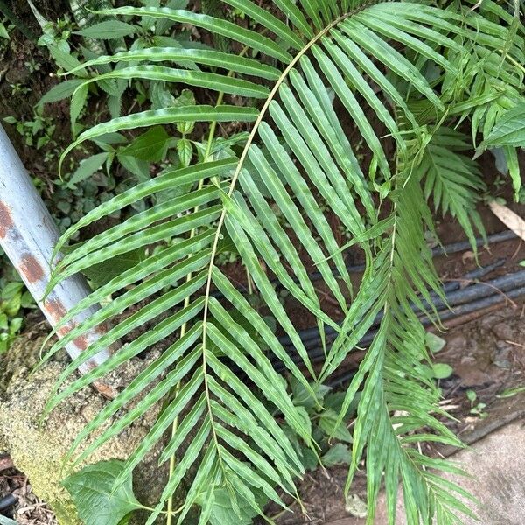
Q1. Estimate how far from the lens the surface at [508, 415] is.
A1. That's 94.6 cm.

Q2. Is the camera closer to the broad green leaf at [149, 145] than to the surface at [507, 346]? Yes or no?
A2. yes

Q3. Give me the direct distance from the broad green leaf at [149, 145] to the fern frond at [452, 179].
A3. About 39.6 cm apart.

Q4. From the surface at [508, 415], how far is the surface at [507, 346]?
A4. About 10.0 cm apart.

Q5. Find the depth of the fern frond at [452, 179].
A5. The fern frond at [452, 179] sits about 90.2 cm away.

